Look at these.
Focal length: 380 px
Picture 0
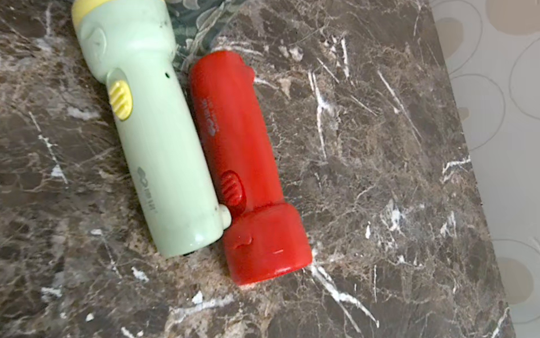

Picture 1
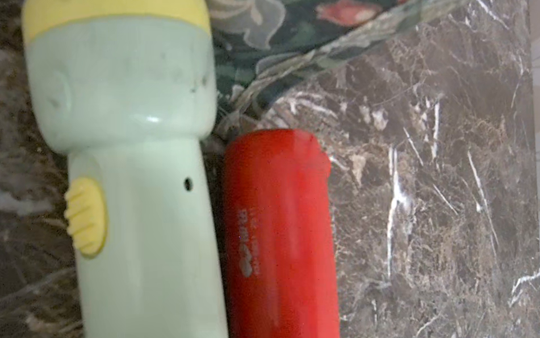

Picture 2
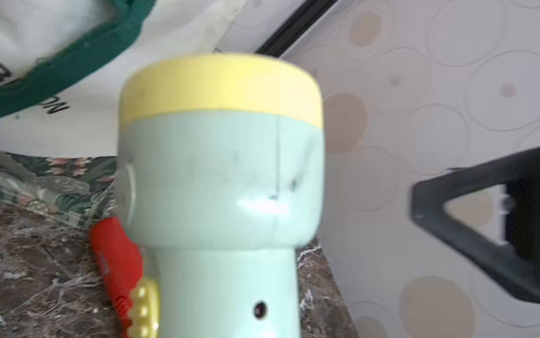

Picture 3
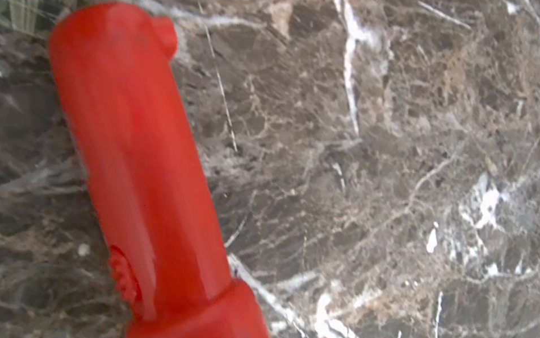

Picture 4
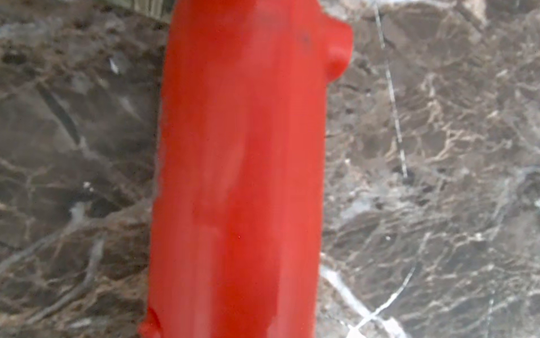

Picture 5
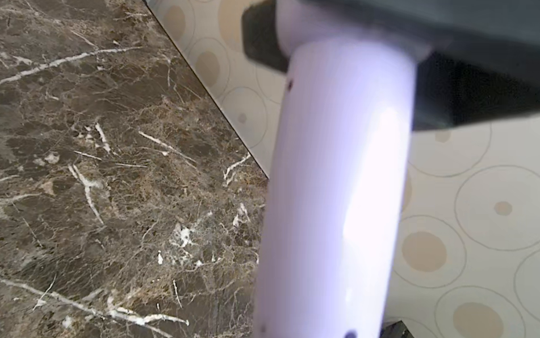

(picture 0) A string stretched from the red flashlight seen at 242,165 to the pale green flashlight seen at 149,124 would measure 5 cm.
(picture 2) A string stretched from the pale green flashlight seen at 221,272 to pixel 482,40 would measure 67 cm.
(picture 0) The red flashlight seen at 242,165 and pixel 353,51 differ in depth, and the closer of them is the red flashlight seen at 242,165.
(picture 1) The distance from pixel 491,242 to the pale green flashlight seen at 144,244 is 33 cm.
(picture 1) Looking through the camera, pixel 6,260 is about 9 cm away.
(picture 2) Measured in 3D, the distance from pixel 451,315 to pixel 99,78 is 60 cm.
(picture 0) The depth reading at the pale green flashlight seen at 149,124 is 17 cm.
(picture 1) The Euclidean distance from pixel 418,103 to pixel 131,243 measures 23 cm.
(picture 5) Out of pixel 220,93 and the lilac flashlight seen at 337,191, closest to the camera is the lilac flashlight seen at 337,191.
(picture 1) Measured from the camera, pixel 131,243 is 8 cm away.
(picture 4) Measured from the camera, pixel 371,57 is 12 cm away.
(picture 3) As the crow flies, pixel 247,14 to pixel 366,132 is 8 cm.
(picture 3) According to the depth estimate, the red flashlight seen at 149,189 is 11 cm from the camera.
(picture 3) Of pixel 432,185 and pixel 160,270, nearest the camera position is pixel 160,270.
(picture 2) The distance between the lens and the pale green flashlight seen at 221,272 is 6 cm.
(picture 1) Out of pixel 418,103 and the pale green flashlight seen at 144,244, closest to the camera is the pale green flashlight seen at 144,244.
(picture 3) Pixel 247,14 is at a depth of 17 cm.
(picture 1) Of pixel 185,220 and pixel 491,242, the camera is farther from pixel 491,242.
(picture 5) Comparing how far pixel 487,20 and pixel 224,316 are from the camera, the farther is pixel 224,316.
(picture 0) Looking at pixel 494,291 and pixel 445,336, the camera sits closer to pixel 445,336.
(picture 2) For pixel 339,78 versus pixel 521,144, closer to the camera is pixel 521,144.
